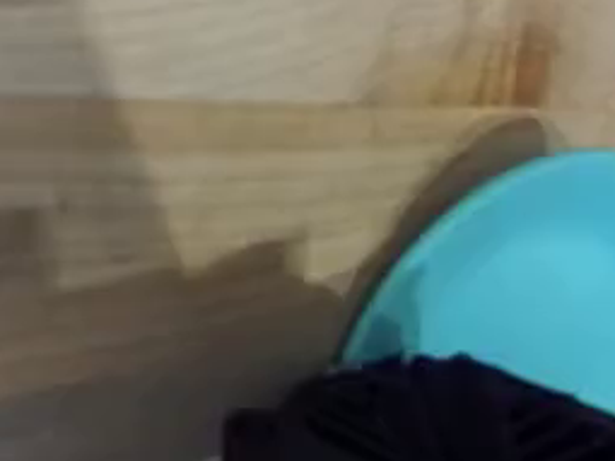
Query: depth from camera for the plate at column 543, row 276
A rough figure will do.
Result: Approx. 22 cm.
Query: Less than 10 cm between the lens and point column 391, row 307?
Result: Nope.
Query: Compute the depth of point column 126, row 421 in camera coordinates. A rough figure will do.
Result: Approx. 15 cm.
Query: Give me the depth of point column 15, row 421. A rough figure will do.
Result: Approx. 13 cm.
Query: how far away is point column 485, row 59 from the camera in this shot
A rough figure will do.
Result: Approx. 20 cm.
